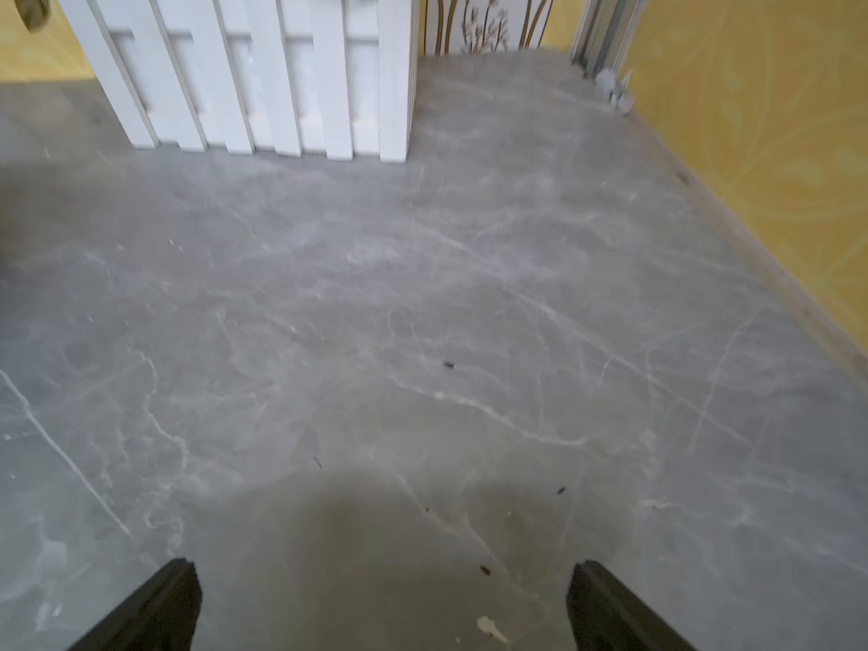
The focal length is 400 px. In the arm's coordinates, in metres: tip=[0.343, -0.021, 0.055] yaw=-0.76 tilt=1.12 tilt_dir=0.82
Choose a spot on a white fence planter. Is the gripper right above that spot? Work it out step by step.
White fence planter: at (287, 75)
Going straight down, the gripper lands at: (379, 611)
Offset right in the picture ≈ -0.059 m
Offset up in the picture ≈ 0.258 m
Picture right, in the arm's axes = (cos(yaw), sin(yaw)) = (cos(-0.76), sin(-0.76)) = (0.725, -0.689)
Picture up, in the arm's axes = (-sin(yaw), cos(yaw)) = (0.689, 0.725)
Move = offset right * picture right + offset up * picture up = -0.059 * (0.725, -0.689) + 0.258 * (0.689, 0.725) = (0.135, 0.228) m
Goal = tip + move = (0.343, -0.021) + (0.135, 0.228) = (0.478, 0.207) m
Length of the move = sqrt(0.135^2 + 0.228^2) = 0.265 m
Lined up (within 0.02 m)? 0.265 >= 0.02, so no
